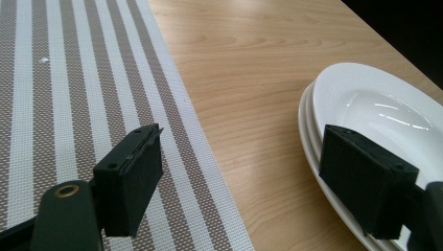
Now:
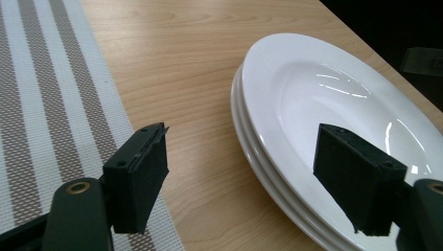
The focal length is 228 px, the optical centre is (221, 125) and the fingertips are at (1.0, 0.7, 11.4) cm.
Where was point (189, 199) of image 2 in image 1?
[259, 212]
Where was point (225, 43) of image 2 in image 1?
[281, 66]
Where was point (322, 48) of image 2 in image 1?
[384, 79]
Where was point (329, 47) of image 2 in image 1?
[392, 79]
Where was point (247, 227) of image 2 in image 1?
[312, 243]
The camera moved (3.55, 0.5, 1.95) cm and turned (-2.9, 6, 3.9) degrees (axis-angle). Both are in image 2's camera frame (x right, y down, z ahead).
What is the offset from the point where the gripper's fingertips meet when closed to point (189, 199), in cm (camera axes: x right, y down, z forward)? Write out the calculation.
Same point in image 1: (259, 212)
Lens distortion: small
Without the rotation = (259, 212) rotated by (2.9, -6, -3.9) degrees = (240, 196)
Parallax in x = 240 − 189 = 51 px
Pixels from centre = 240 − 221 = 19 px
Depth = (focal length × move right − pixels from centre × move ahead) / parallax = (228 × 3.55 − 19 × 1.95) / 51 = (809.4 − 37.05) / 51 = 772.35 / 51 = 15.1 cm
Right of the camera = (x − centre x) × depth / focal length = (189 − 221) × 15.1 / 228 = -2.1 cm
Down from the camera = (y − centre y) × depth / focal length = (199 − 125) × 15.1 / 228 = 4.9 cm
Offset = (right, down, depth) − fingertips = (-2.1, 4.9, 15.1) − (1.0, 0.7, 11.4) = (-3.1, 4.2, 3.7) cm
Between the fingers? no
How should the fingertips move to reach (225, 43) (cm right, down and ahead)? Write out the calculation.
Same point in image 1: (281, 66)
Lens distortion: small
Without the rotation = (281, 66) rotated by (2.9, -6, -3.9) degrees = (252, 52)
Parallax in x = 252 − 225 = 27 px
Pixels from centre = 252 − 221 = 31 px
Depth = (focal length × move right − pixels from centre × move ahead) / parallax = (228 × 3.55 − 31 × 1.95) / 27 = (809.4 − 60.45) / 27 = 748.95 / 27 = 27.7 cm
Right of the camera ≈ 0.4 cm
Down from the camera ≈ -10.1 cm
Offset = (right, down, depth) − fingertips = (0.4, -10.1, 27.7) − (1.0, 0.7, 11.4) = (-0.6, -10.8, 16.3) cm
Between the fingers? no
